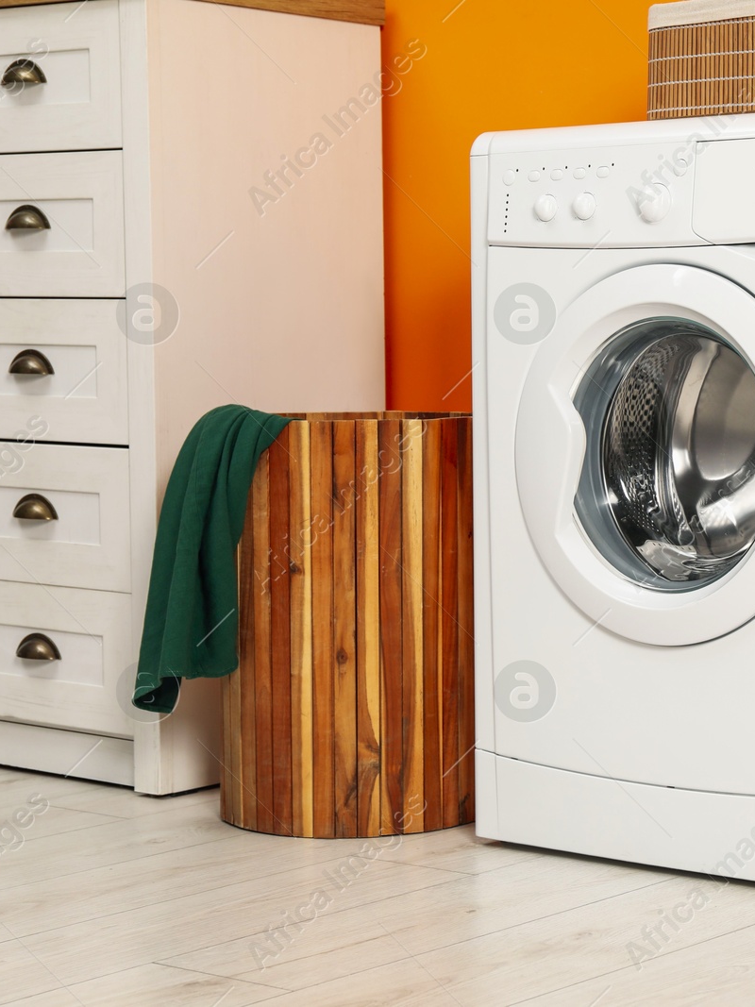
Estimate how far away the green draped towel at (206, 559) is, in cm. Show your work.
Endpoints: (231, 405), (167, 714)
Physical size ~ 37.8 cm
Size in pixels = sqrt((231 - 167)**2 + (714 - 405)**2) = 316 px
Focal length ~ 3970 px
Distance = focal length * physical size / size in pixels = 3970 * 37.8 / 316 = 474.9 cm
